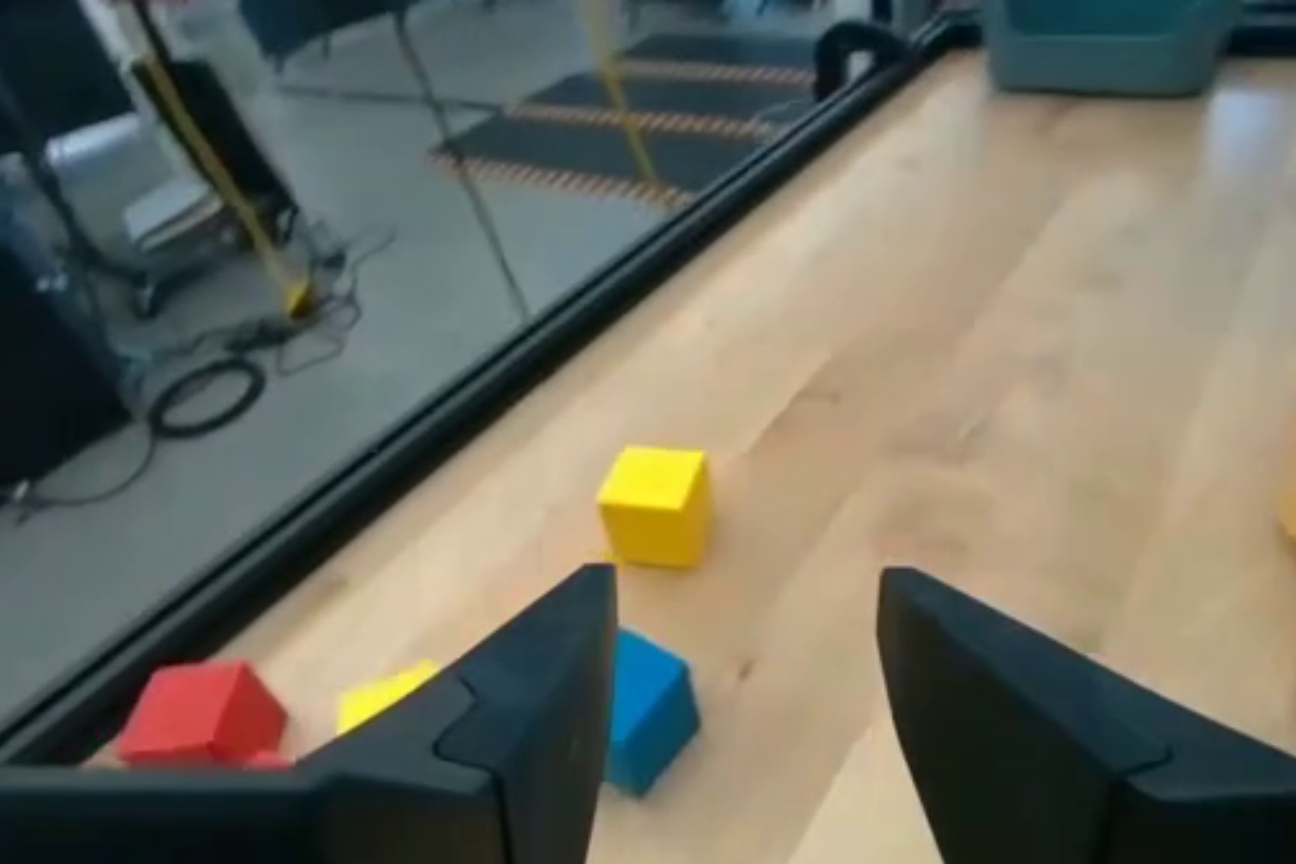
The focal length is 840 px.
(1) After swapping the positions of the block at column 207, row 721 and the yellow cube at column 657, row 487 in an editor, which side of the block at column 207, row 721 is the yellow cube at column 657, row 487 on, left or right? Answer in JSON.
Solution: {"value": "left"}
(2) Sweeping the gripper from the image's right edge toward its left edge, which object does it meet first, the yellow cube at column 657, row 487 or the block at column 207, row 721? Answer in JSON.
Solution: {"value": "the yellow cube"}
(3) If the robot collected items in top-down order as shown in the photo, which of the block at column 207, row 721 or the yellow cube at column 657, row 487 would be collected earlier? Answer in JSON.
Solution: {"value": "the yellow cube"}
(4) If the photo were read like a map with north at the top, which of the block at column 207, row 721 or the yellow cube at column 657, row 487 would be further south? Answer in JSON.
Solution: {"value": "the block"}
